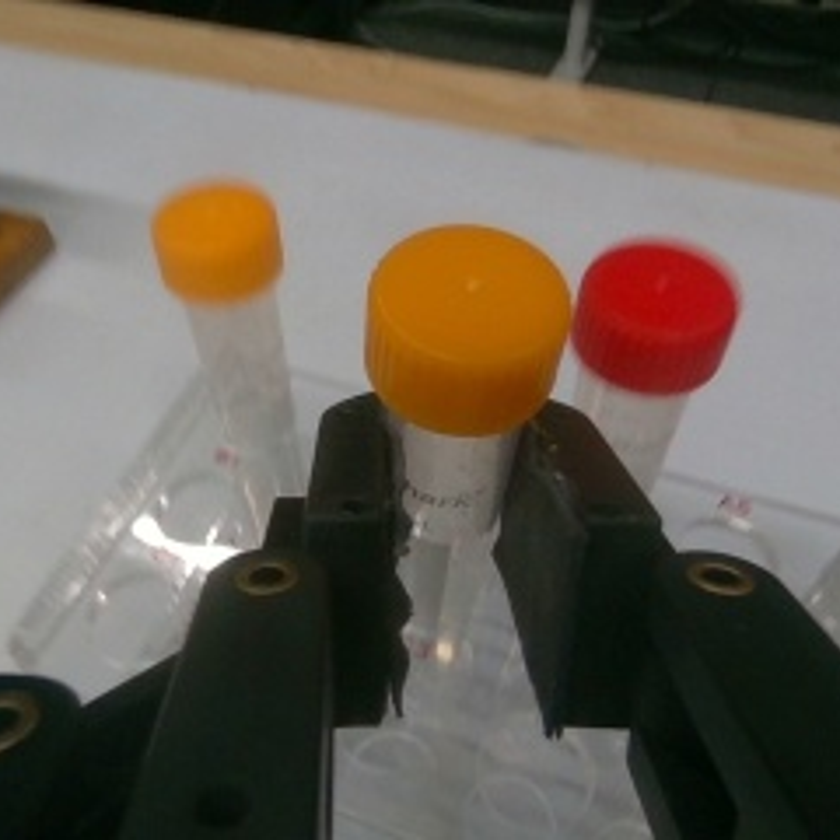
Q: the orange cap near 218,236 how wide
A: approx. 2.0 centimeters
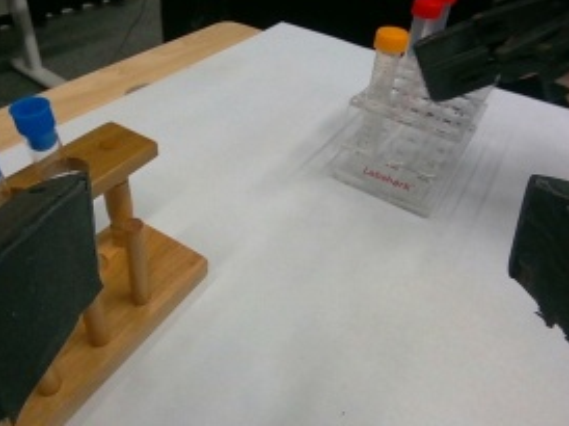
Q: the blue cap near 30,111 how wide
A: approx. 1.5 centimeters
